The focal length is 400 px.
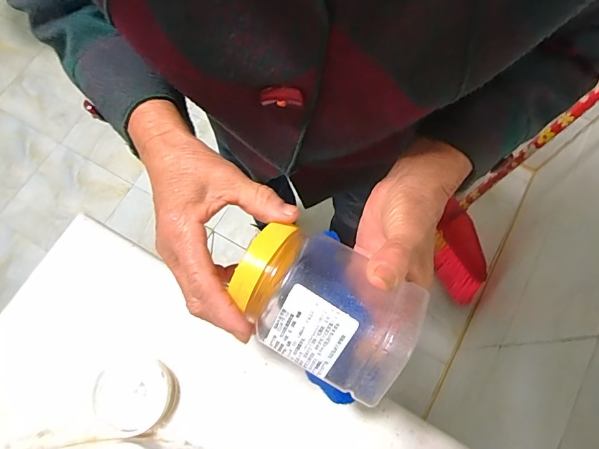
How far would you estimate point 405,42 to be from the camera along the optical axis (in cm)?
21.7

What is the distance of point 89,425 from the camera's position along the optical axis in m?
0.325

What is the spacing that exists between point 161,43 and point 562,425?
0.611m

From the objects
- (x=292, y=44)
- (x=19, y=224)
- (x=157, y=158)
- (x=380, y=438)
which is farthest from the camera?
(x=19, y=224)

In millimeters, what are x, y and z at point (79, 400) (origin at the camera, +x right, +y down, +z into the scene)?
(-184, 147, 333)

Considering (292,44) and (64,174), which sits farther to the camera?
(64,174)

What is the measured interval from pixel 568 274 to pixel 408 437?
0.551 m

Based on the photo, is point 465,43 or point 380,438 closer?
point 465,43

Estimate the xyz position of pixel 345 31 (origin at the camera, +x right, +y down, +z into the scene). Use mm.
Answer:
(25, -105, 221)

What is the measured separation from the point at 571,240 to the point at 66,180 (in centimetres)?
130.2

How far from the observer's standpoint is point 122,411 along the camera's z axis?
31.9 centimetres

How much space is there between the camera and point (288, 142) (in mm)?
305

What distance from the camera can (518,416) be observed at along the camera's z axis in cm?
61.2

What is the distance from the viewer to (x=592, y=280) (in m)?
0.627

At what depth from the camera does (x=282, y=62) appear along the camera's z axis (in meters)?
0.243

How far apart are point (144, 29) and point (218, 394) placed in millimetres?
272

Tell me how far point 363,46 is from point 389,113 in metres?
0.050

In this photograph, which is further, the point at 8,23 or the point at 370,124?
the point at 8,23

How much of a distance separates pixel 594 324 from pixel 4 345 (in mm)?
701

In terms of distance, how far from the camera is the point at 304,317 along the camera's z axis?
0.721ft

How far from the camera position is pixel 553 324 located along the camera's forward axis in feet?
2.178

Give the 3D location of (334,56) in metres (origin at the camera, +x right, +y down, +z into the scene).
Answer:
(0.020, -0.098, 0.236)

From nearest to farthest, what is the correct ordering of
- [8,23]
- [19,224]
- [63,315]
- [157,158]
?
1. [157,158]
2. [63,315]
3. [19,224]
4. [8,23]
